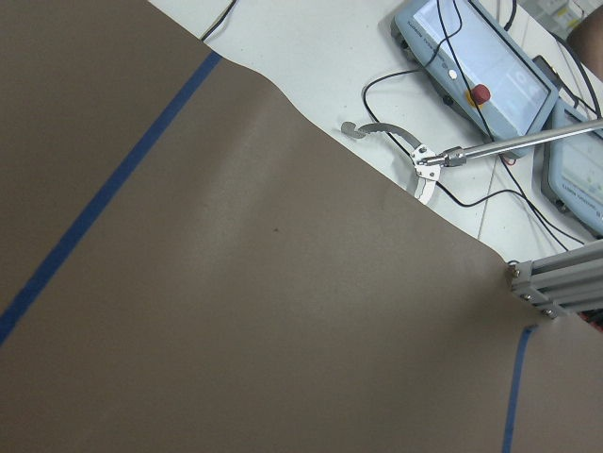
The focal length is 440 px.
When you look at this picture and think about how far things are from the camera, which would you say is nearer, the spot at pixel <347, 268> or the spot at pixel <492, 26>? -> The spot at pixel <347, 268>.
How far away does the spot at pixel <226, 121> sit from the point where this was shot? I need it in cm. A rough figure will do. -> About 37cm.
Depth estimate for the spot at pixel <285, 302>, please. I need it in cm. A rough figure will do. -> Close to 34cm.
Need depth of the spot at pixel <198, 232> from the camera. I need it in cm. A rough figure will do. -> Close to 33cm.
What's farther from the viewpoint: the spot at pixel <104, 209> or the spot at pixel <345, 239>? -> The spot at pixel <345, 239> is more distant.
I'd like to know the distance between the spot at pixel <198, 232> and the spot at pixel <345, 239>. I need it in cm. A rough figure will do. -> Close to 13cm.
